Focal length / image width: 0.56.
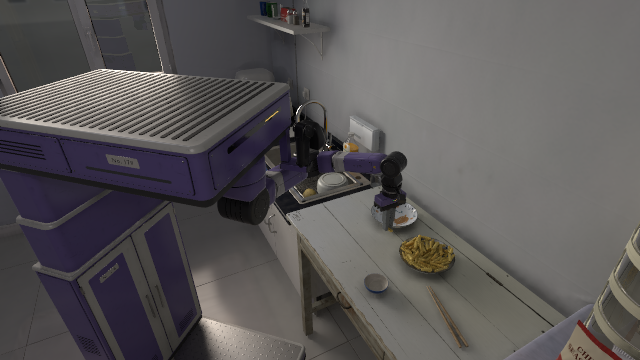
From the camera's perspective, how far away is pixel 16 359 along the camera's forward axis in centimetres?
194.5

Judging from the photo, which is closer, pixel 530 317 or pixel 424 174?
pixel 530 317

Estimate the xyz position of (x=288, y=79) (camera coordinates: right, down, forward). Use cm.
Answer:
(-25.5, -81.3, 292.6)

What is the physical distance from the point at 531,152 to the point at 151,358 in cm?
170.7

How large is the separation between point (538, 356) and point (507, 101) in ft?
2.549

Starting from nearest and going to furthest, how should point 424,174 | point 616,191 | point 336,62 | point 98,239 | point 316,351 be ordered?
point 616,191, point 98,239, point 424,174, point 316,351, point 336,62

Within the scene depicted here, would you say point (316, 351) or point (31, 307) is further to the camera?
point (31, 307)

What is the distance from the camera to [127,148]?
30.44 inches

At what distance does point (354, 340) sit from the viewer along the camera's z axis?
6.586 feet

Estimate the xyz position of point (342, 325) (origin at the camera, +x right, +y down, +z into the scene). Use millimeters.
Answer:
(130, 842, 2093)

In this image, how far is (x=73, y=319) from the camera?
4.208 feet

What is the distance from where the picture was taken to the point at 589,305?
1065 millimetres

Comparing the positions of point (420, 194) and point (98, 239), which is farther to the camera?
point (420, 194)

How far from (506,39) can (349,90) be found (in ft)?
3.461

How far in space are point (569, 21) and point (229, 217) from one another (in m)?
1.096

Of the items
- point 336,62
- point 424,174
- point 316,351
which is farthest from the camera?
point 336,62

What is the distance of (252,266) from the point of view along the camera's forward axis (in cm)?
252.2

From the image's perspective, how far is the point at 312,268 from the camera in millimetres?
1960

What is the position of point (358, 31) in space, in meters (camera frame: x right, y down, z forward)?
(0.202, -0.779, 1.898)

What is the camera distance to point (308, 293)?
1.876m

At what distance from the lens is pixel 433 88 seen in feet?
4.962

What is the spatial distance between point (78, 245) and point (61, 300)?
9.52 inches

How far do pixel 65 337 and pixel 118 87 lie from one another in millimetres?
1732
